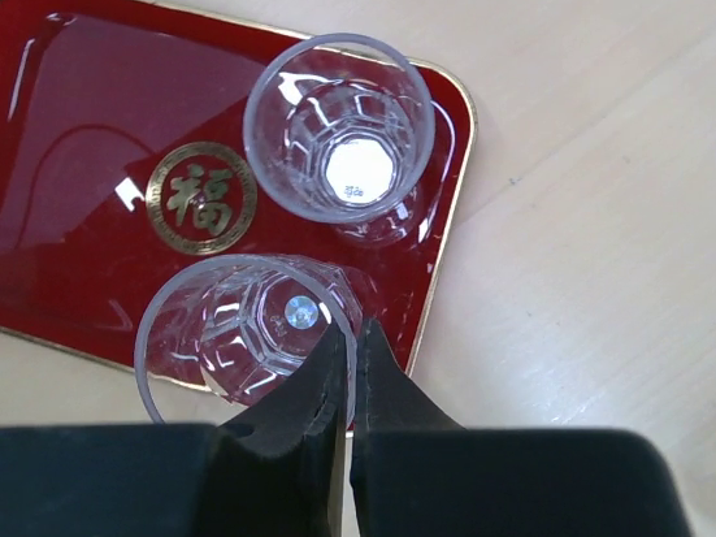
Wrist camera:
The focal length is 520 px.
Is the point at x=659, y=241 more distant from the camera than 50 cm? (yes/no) no
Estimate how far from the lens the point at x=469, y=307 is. approx. 23.2 cm
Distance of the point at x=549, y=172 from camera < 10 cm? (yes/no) no
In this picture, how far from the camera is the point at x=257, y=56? approx. 24.4 cm
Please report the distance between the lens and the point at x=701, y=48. approx. 22.3 cm
